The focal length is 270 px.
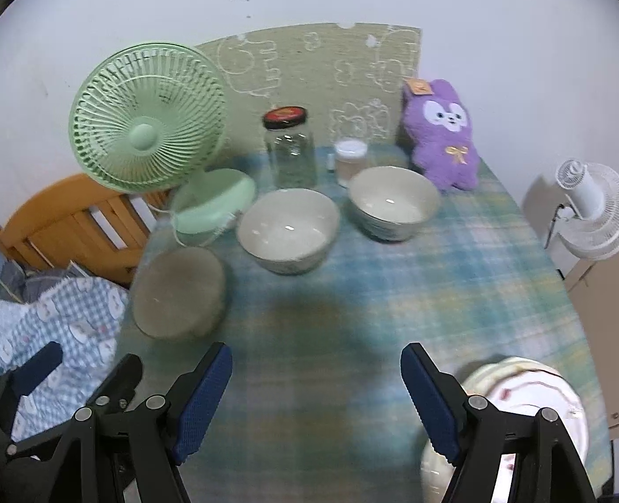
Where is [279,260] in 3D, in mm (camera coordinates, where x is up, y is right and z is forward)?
(-10, -32, 294)

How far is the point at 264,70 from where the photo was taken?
42.0cm

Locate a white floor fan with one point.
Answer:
(594, 211)

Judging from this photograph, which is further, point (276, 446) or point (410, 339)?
point (410, 339)

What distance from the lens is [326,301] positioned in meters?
0.335

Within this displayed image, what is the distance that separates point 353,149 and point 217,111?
0.230 m

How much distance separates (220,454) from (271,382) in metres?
0.105

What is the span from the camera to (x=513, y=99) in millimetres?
425

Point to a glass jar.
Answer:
(290, 147)

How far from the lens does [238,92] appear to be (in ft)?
1.470

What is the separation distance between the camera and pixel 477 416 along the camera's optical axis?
2.36 inches

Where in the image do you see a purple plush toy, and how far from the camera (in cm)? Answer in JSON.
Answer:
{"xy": [444, 127], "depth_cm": 40.1}

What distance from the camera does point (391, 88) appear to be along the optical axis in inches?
17.81

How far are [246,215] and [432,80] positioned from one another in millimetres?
448

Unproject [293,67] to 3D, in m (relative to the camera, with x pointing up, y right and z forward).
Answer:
(0.340, -0.032, 0.420)

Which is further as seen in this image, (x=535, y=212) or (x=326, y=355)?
(x=535, y=212)

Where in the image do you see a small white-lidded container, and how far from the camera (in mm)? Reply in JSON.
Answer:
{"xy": [351, 156], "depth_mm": 426}

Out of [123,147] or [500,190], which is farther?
[500,190]

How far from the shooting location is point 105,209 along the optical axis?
57.5 cm

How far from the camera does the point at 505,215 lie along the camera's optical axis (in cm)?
40.4

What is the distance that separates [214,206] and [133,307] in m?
0.231

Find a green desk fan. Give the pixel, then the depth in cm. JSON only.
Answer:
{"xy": [150, 118], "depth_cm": 24.4}
